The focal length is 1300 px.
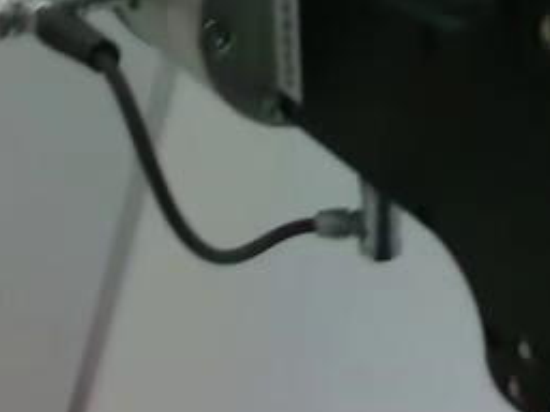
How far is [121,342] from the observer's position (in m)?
1.119

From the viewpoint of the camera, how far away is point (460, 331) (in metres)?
0.662

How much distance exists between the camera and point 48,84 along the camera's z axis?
120.0 centimetres

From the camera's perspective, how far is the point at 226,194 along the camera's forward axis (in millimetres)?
968

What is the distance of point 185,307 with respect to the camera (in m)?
0.999

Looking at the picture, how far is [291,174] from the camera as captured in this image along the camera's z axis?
34.45 inches

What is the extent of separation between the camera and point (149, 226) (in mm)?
1115

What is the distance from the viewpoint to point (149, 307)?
107.3cm

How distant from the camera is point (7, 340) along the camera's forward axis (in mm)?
1224
